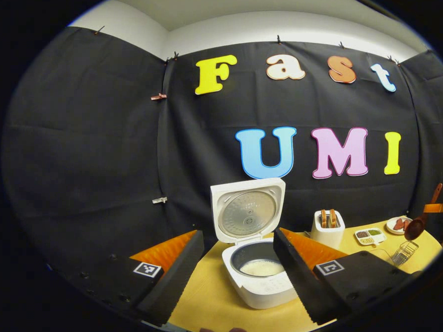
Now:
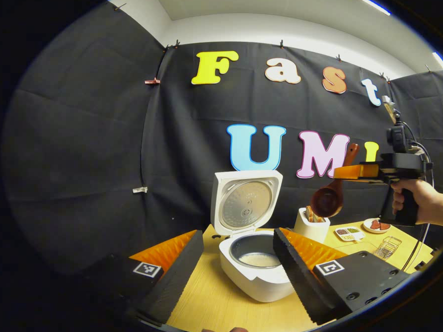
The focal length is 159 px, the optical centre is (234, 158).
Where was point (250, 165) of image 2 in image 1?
[262, 170]
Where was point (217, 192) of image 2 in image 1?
[213, 205]
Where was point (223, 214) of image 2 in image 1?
[224, 223]
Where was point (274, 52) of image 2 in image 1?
[273, 50]
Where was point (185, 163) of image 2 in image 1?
[200, 172]
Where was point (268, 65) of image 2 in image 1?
[269, 63]
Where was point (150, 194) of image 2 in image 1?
[170, 204]
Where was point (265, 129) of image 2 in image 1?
[275, 131]
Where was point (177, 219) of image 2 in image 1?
[197, 225]
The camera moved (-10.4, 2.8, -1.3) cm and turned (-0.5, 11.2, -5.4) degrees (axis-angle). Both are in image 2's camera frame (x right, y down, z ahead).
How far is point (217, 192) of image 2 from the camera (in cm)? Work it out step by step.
In image 1: (213, 205)
Lens distortion: too large to triangulate
Estimated depth ≈ 41.2 cm
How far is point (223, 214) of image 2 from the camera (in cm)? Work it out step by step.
In image 1: (224, 223)
Lens distortion: too large to triangulate
Estimated depth ≈ 44.6 cm
